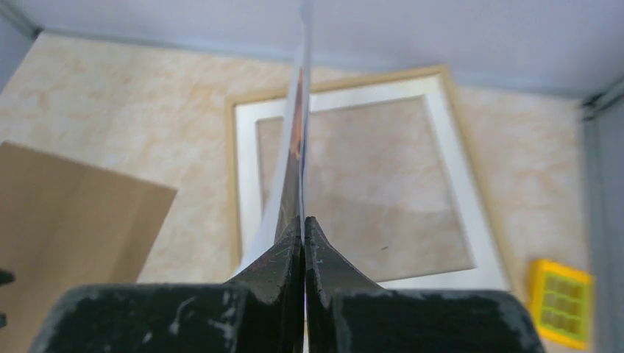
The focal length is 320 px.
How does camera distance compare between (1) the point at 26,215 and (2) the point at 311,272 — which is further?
(1) the point at 26,215

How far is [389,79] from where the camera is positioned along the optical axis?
590 millimetres

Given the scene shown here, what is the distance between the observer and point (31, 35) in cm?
72.4

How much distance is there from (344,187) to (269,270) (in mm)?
445

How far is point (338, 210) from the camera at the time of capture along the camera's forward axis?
512 millimetres

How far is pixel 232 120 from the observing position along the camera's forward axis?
586 mm

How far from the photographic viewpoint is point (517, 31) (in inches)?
19.34

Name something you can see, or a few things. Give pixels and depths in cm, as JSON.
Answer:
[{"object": "white mat", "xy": [246, 162], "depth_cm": 55.5}]

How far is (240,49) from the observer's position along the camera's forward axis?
0.648 m

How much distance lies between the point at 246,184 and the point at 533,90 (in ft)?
1.773

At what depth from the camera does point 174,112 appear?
0.604 metres

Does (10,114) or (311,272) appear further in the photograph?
(10,114)

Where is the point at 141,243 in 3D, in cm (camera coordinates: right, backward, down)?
(-27.8, -51.5, 10.5)

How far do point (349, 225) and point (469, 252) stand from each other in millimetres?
183

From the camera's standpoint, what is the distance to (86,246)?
517 millimetres

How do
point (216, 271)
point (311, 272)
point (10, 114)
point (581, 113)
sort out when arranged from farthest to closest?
point (10, 114) > point (581, 113) > point (216, 271) > point (311, 272)

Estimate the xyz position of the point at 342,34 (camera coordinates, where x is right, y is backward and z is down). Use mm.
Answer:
(54, -570, -260)

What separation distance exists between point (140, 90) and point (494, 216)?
68.2 centimetres
